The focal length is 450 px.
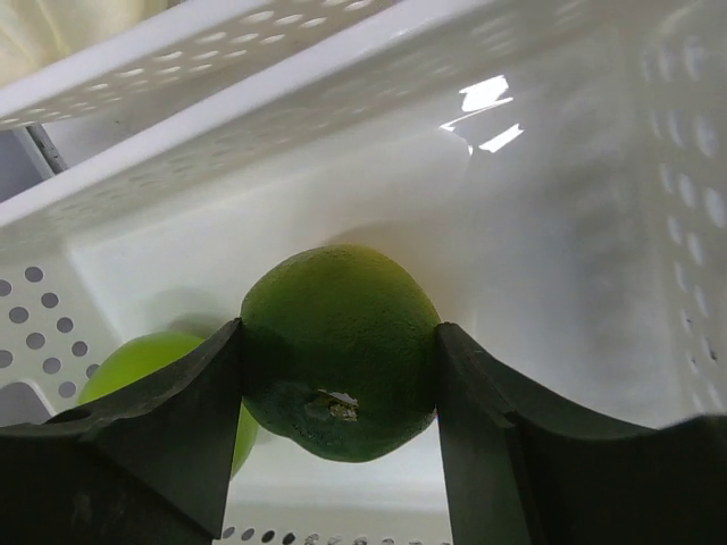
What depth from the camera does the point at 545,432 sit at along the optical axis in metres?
0.06

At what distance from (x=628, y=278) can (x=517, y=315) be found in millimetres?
39

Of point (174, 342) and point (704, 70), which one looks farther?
point (174, 342)

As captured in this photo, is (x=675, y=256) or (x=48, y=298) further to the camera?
(x=48, y=298)

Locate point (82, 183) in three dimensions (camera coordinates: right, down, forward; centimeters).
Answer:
(-6.7, -2.2, 10.3)

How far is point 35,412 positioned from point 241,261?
0.13 m

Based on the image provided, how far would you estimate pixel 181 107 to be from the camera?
0.18 m

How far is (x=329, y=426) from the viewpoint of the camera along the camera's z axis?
0.12 meters

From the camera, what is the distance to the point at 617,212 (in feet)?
0.47

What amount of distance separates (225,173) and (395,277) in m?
0.09

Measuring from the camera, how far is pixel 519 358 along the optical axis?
0.574 feet

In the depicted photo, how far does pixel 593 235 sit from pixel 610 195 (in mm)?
14

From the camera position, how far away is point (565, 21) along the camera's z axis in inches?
4.78

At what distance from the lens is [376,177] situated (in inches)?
6.52

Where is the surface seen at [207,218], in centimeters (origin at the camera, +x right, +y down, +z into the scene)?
(-7.1, -2.7, 19.9)

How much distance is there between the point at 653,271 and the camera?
14.7 centimetres

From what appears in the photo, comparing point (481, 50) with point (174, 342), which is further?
point (174, 342)

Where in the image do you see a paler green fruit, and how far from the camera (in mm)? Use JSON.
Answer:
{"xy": [142, 363], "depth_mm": 189}
